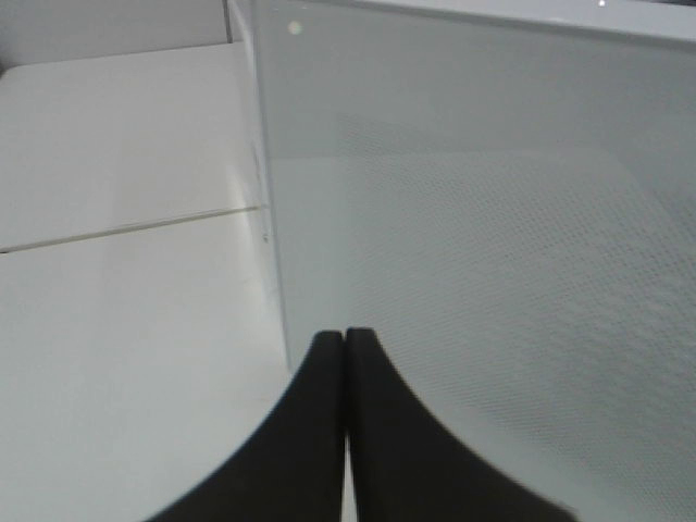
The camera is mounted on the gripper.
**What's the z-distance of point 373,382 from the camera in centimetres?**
9.3 centimeters.

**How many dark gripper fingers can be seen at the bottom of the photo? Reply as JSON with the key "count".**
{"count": 2}

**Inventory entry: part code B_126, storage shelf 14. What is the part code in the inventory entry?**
B_126

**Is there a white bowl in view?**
No, there is no white bowl in view.

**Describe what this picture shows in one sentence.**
A dark two-fingered gripper points toward a large pale grey panel with a fine mesh-like texture, next to a plain white surface with a thin seam across it.

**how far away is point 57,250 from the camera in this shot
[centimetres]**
53.5 centimeters.

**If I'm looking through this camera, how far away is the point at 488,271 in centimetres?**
21.3 centimeters.

